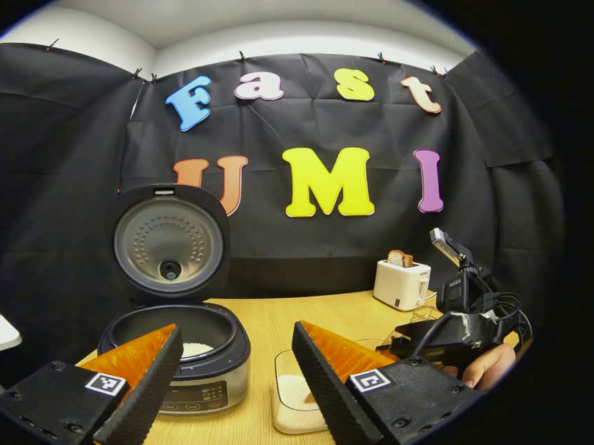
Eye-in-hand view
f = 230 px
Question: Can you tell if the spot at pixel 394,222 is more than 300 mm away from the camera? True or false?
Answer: True.

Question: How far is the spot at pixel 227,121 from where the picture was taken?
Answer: 809 mm.

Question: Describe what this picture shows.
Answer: A wide-angle view from a gripper shows an open rice cooker, a clear container with white contents and a white toaster on a wooden table, with colorful letters on a black backdrop behind them.

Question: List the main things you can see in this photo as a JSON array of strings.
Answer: ["rice cooker", "clear container", "toaster", "bread", "colorful letters", "black backdrop", "wooden table", "gripper fingers", "hand"]

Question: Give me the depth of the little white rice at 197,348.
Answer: 310 mm.

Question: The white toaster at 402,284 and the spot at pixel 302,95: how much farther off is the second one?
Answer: 191 mm.

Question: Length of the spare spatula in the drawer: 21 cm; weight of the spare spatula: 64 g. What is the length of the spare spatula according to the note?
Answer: The note gives the spare spatula's length as 21 cm.

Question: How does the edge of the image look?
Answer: Dark, rounded corners from a fisheye lens

